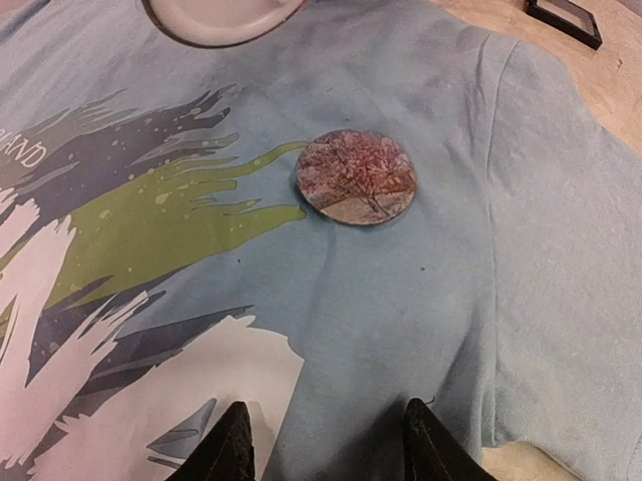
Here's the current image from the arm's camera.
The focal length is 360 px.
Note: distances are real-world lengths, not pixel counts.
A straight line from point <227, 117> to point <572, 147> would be 163 mm long.
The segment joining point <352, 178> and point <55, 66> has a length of 223 mm.
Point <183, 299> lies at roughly 111 mm from the camera.
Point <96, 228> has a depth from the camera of 122 mm.
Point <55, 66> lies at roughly 175 mm from the camera.
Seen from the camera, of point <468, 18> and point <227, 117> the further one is point <468, 18>.
